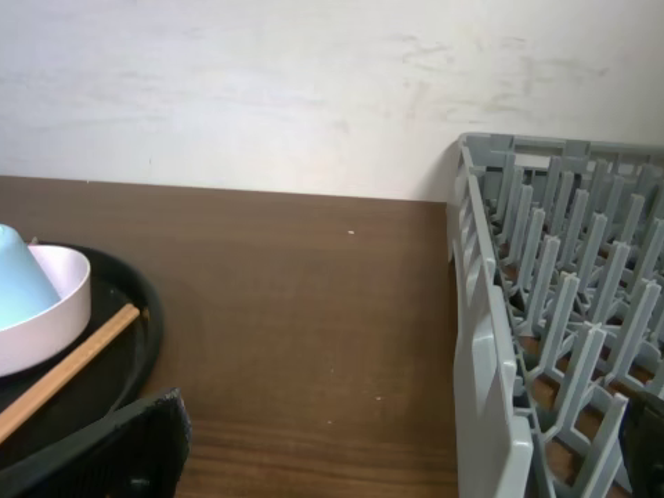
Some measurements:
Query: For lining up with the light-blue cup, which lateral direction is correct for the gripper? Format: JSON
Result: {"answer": "left"}
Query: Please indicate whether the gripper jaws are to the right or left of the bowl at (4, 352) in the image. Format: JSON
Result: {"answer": "right"}
